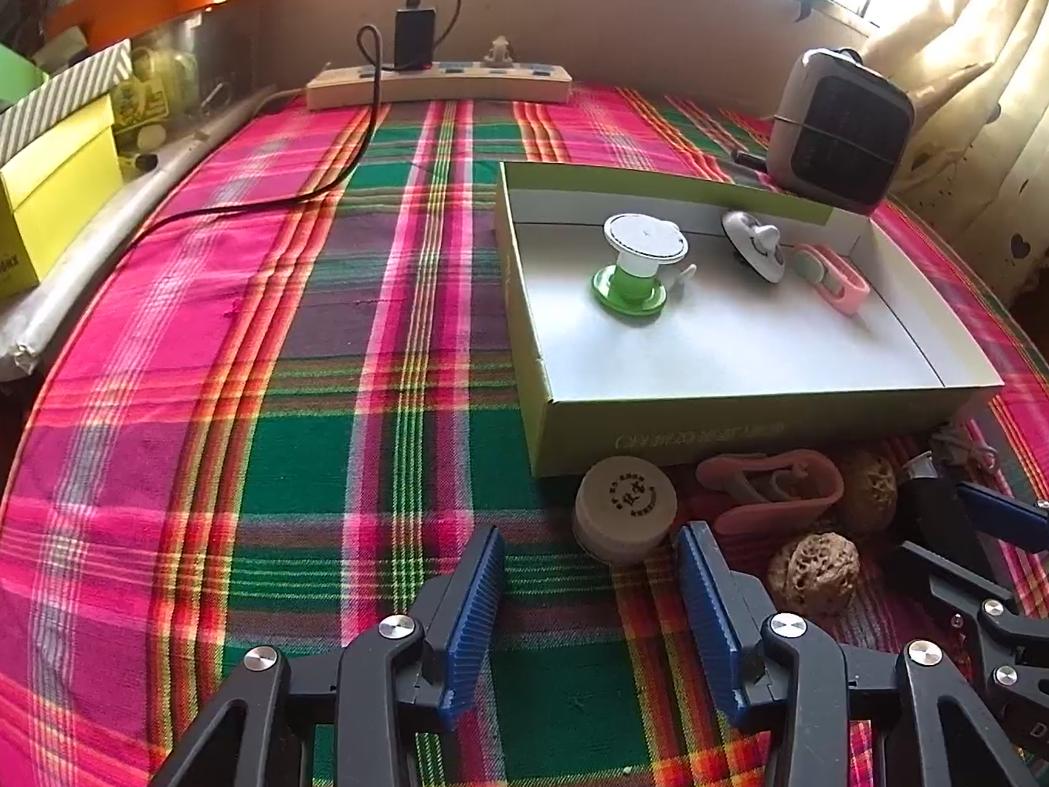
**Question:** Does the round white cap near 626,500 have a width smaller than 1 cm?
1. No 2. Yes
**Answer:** 1

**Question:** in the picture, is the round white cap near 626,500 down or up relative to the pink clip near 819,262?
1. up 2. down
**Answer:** 2

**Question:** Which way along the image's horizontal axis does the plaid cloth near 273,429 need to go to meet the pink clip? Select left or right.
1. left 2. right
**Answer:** 2

